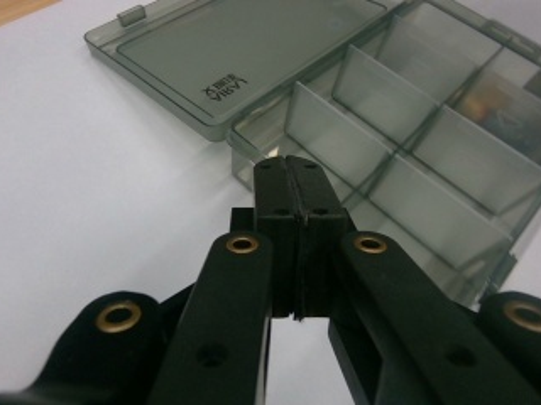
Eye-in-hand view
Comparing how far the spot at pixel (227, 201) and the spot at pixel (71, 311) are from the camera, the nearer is the spot at pixel (71, 311).
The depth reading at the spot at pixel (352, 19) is 0.299 m.
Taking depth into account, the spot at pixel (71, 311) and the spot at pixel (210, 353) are 0.141 m apart.
